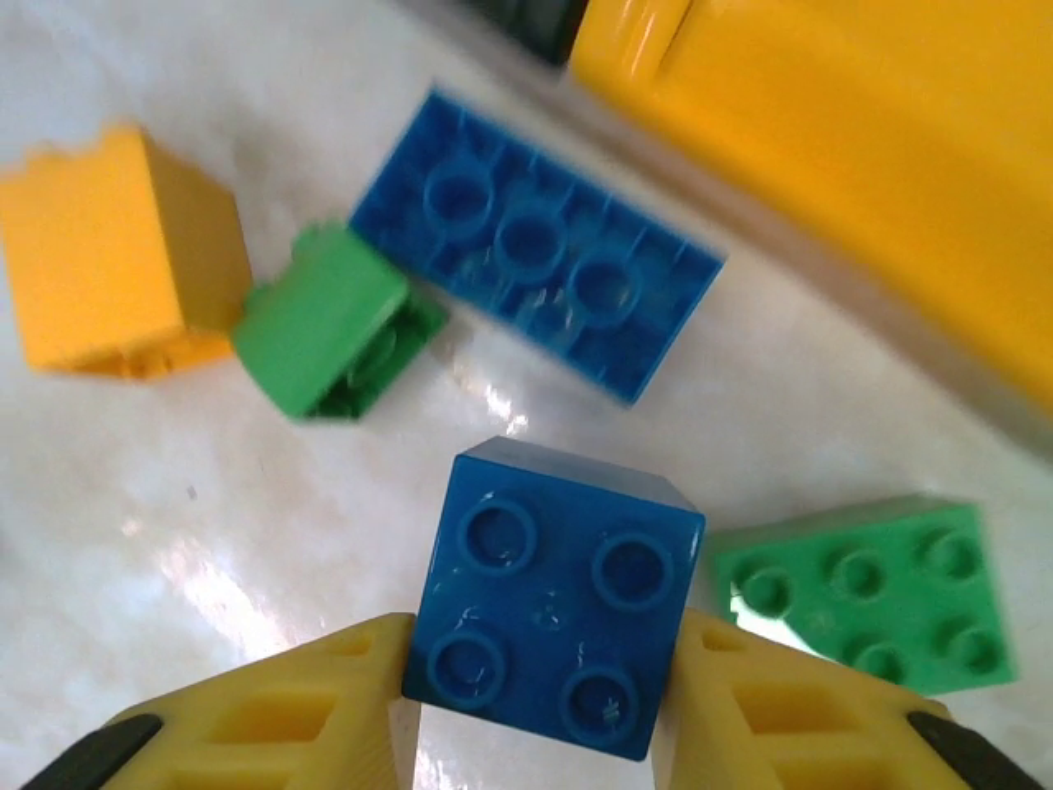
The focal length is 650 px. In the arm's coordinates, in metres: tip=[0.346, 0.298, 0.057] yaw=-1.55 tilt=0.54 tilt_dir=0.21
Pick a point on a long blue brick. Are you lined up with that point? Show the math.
Long blue brick: pixel (537, 249)
Spot straight below the gripper: (531, 646)
Offset right in the picture ~ -0.002 m
Offset up in the picture ~ 0.066 m
Picture right, in the arm's axes = (cos(yaw), sin(yaw)) = (cos(-1.55), sin(-1.55)) = (0.021, -1.000)
Picture up, in the arm's axes = (-sin(yaw), cos(yaw)) = (1.000, 0.021)
Move = offset right * picture right + offset up * picture up = -0.002 * (0.021, -1.000) + 0.066 * (1.000, 0.021) = (0.066, 0.003) m
New position = tip + move = (0.346, 0.298) + (0.066, 0.003) = (0.412, 0.301) m
Length of the move = sqrt(0.066**2 + 0.003**2) = 0.066 m
Lined up (within 0.02 m)? 0.066 >= 0.02, so no
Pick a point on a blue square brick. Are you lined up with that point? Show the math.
Blue square brick: pixel (550, 616)
Spot straight below the gripper: (531, 646)
Offset right in the picture ~ 0.003 m
Offset up in the picture ~ 0.008 m
Picture right, in the arm's axes = (cos(yaw), sin(yaw)) = (cos(-1.55), sin(-1.55)) = (0.021, -1.000)
Picture up, in the arm's axes = (-sin(yaw), cos(yaw)) = (1.000, 0.021)
Move = offset right * picture right + offset up * picture up = 0.003 * (0.021, -1.000) + 0.008 * (1.000, 0.021) = (0.008, -0.003) m
New position = tip + move = (0.346, 0.298) + (0.008, -0.003) = (0.354, 0.295) m
Length of the move = sqrt(0.008**2 + (-0.003)**2) = 0.009 m
Lined up (within 0.02 m)? 0.009 < 0.02, so yes
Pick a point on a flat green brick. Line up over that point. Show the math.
Flat green brick: pixel (866, 593)
Spot straight below the gripper: (531, 646)
Offset right in the picture ~ 0.056 m
Offset up in the picture ~ 0.003 m
Picture right, in the arm's axes = (cos(yaw), sin(yaw)) = (cos(-1.55), sin(-1.55)) = (0.021, -1.000)
Picture up, in the arm's axes = (-sin(yaw), cos(yaw)) = (1.000, 0.021)
Move = offset right * picture right + offset up * picture up = 0.056 * (0.021, -1.000) + 0.003 * (1.000, 0.021) = (0.004, -0.056) m
New position = tip + move = (0.346, 0.298) + (0.004, -0.056) = (0.350, 0.242) m
Length of the move = sqrt(0.004**2 + (-0.056)**2) = 0.056 m
Lined up already (within 0.02 m)? 0.056 >= 0.02, so no
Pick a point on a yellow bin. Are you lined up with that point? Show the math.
Yellow bin: pixel (856, 148)
Spot straight below the gripper: (531, 646)
Offset right in the picture ~ 0.049 m
Offset up in the picture ~ 0.074 m
Picture right, in the arm's axes = (cos(yaw), sin(yaw)) = (cos(-1.55), sin(-1.55)) = (0.021, -1.000)
Picture up, in the arm's axes = (-sin(yaw), cos(yaw)) = (1.000, 0.021)
Move = offset right * picture right + offset up * picture up = 0.049 * (0.021, -1.000) + 0.074 * (1.000, 0.021) = (0.075, -0.047) m
New position = tip + move = (0.346, 0.298) + (0.075, -0.047) = (0.421, 0.251) m
Length of the move = sqrt(0.075**2 + (-0.047)**2) = 0.089 m
Lined up (within 0.02 m)? 0.089 >= 0.02, so no
